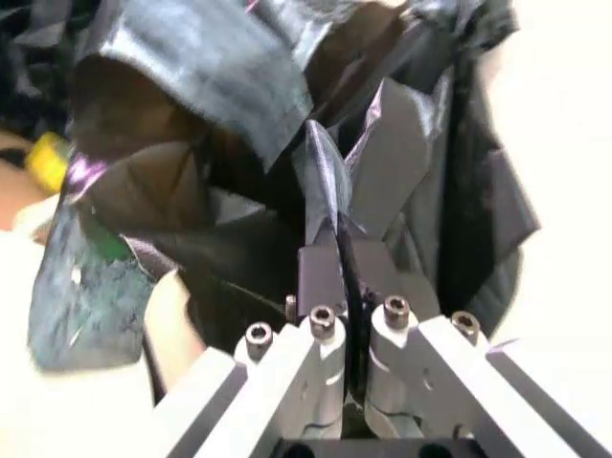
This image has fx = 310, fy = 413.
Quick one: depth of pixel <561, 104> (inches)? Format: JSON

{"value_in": 9.1}

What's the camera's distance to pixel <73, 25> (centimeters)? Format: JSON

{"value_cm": 64.3}

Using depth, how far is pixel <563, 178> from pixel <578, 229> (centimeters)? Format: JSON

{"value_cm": 2.9}

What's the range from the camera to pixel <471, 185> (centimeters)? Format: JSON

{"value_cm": 22.1}

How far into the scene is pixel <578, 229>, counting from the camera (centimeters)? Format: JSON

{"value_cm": 22.2}

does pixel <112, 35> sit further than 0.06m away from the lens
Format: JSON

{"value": true}

